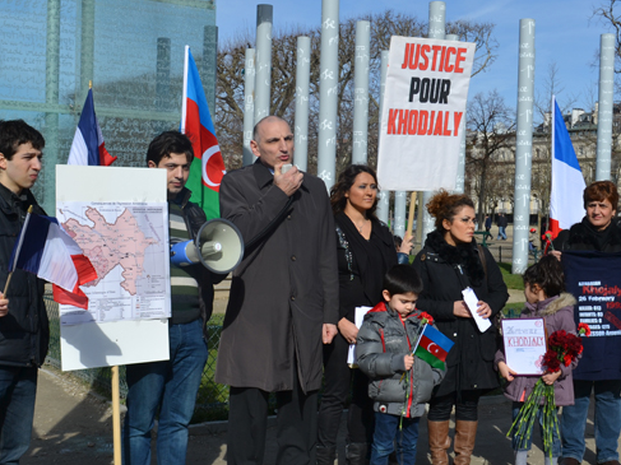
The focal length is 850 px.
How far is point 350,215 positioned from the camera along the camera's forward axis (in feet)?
18.6

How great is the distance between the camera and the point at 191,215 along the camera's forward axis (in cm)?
481

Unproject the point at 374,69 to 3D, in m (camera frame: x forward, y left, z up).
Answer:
(42.83, -3.20, 8.18)

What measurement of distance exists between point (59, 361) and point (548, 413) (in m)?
5.80

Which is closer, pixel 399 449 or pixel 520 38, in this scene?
pixel 399 449

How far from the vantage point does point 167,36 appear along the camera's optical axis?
40.2 feet

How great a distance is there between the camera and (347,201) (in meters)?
5.70

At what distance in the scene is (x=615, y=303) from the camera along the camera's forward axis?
241 inches

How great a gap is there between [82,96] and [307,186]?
7.73m

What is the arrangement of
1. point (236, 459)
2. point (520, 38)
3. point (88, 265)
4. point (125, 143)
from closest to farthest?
point (88, 265), point (236, 459), point (125, 143), point (520, 38)

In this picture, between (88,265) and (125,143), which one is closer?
(88,265)

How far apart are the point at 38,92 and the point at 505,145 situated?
120 ft

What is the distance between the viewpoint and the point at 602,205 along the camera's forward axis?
19.9 ft

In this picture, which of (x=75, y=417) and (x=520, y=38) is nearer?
(x=75, y=417)

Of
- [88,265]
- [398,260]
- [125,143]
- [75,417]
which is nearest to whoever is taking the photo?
[88,265]

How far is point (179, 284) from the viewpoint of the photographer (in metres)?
4.65

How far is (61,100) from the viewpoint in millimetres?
11839

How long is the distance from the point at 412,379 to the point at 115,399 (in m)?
1.77

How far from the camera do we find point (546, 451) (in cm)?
548

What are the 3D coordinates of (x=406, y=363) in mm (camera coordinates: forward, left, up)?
(4902, -553, -760)

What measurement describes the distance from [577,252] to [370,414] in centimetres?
195

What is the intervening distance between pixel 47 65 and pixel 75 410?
6041 millimetres

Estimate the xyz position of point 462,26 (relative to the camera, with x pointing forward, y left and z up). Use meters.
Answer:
(42.37, -7.53, 10.24)
